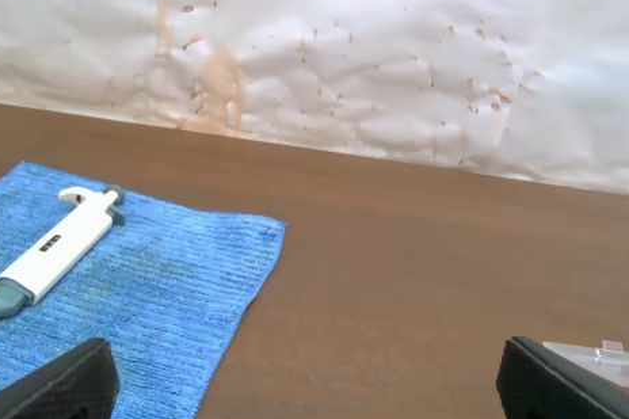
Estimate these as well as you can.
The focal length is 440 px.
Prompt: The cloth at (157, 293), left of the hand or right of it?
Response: Left

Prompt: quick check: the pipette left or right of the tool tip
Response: Left

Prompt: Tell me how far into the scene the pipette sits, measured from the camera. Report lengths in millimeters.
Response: 317 millimetres

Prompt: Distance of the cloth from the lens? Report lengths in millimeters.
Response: 336 millimetres

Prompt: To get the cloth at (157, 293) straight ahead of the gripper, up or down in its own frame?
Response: Down

